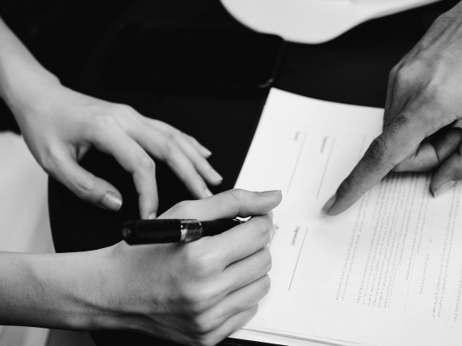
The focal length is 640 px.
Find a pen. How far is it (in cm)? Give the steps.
Pixel: (173, 230)
Endpoints: (122, 234), (243, 221)
Apparent size = sqrt((243 - 122)**2 + (234 - 221)**2) = 122 px
True size ~ 8.3 cm
Depth = focal length * true size / apparent size = 640 * 8.3 / 122 = 43.5 cm
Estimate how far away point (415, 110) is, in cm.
55.2
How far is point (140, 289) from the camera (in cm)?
48.9
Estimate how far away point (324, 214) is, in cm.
57.0
